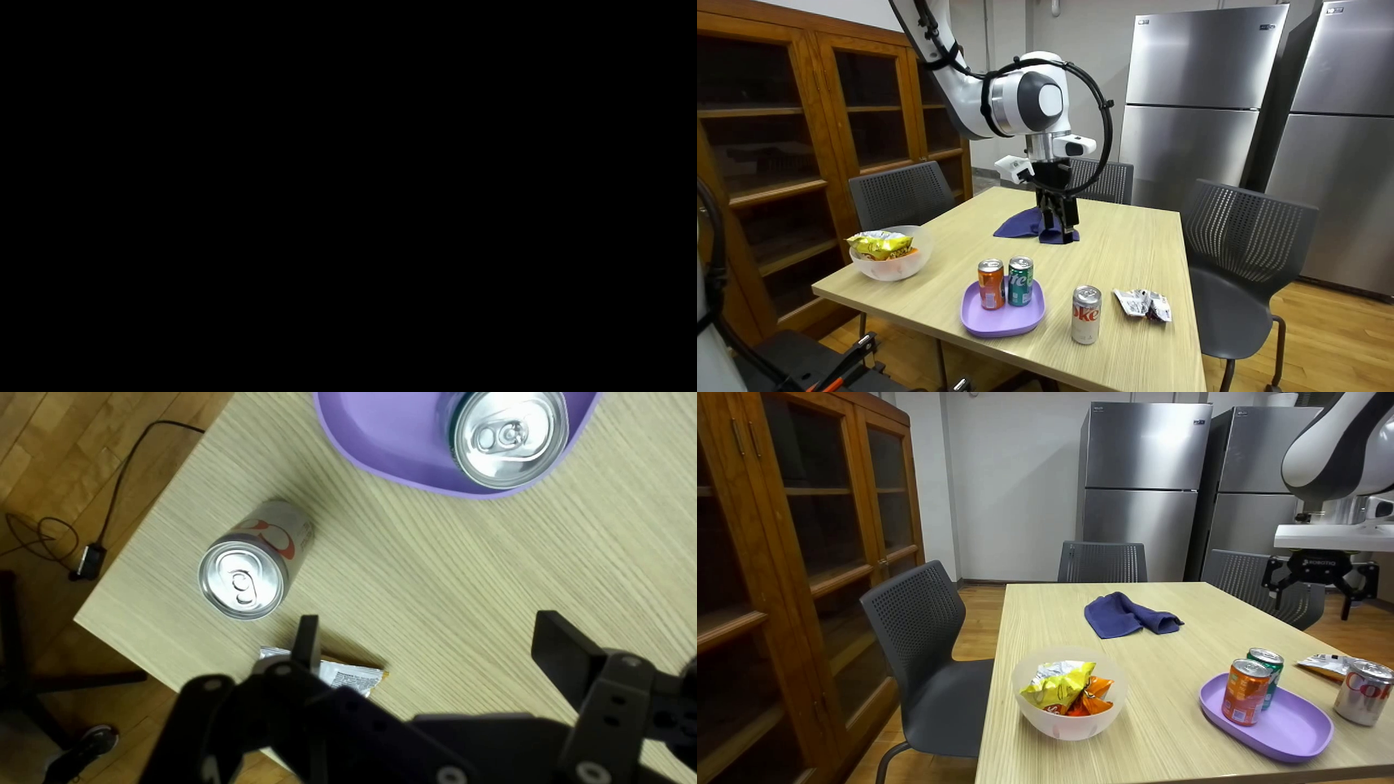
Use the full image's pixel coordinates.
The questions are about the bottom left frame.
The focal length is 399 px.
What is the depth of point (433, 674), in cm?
38.6
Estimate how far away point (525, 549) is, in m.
0.325
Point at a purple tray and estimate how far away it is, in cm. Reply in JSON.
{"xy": [381, 441], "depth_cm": 29.9}
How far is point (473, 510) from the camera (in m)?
0.316
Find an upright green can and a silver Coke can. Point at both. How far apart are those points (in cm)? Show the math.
Upright green can: pixel (509, 438), depth ≈ 19.2 cm
Silver Coke can: pixel (245, 577), depth ≈ 24.2 cm
Offset across the image ≈ 15.5 cm
Depth offset = 24.2 - 19.2 = 5.0 cm
Straight-line distance = √(offset across the image² + depth offset²) = √(15.5² + 5.0²) = 16.3 cm
